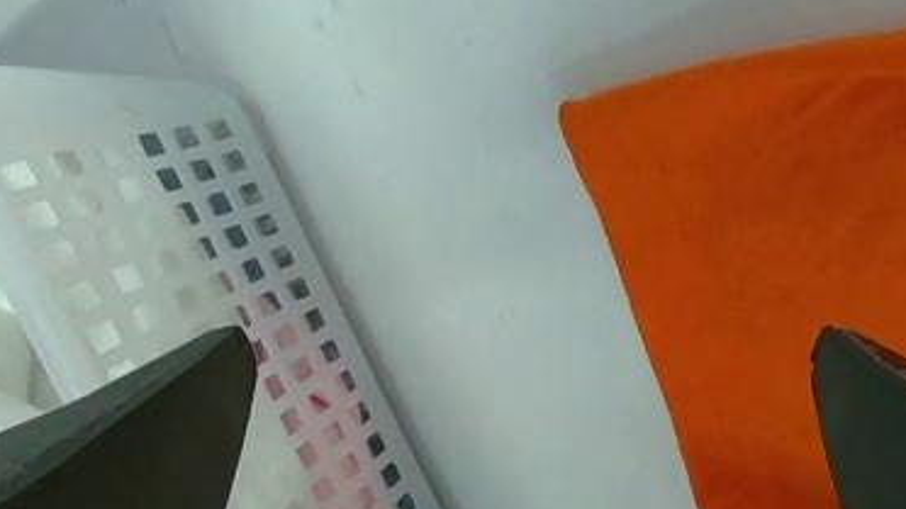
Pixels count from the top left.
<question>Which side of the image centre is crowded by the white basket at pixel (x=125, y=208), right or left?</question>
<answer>Left</answer>
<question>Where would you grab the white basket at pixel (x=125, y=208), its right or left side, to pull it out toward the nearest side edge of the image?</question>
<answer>Left</answer>
